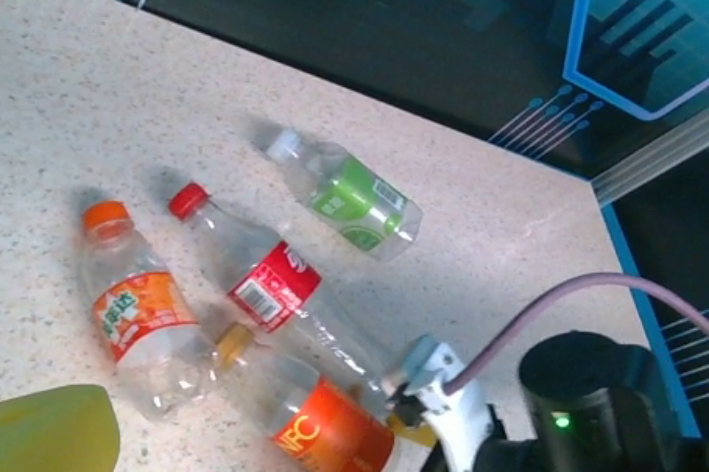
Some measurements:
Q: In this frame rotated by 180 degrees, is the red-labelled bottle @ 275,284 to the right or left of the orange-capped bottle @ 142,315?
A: left
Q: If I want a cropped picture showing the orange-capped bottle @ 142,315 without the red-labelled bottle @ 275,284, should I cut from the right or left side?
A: right
